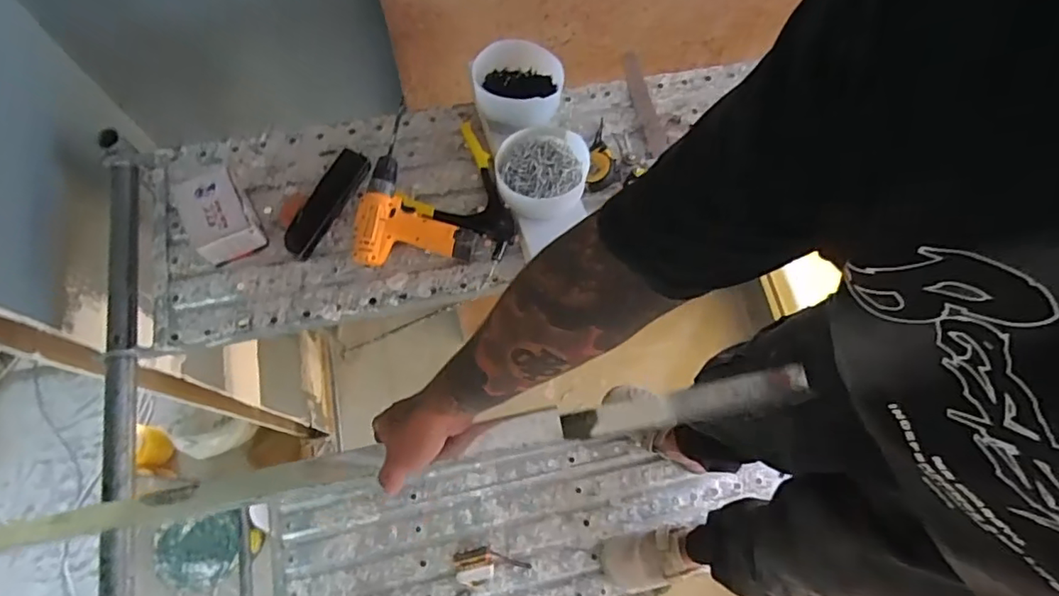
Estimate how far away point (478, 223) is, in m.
0.98
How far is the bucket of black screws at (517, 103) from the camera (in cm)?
102.6
